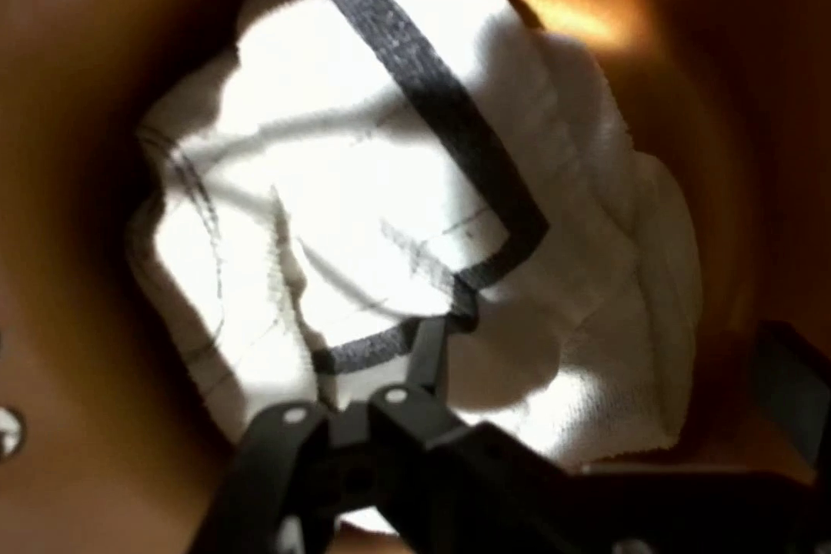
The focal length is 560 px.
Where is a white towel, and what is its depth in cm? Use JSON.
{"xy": [404, 178], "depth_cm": 14.9}
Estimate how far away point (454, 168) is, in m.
0.15
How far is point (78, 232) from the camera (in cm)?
14.0
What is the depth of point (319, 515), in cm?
11.0
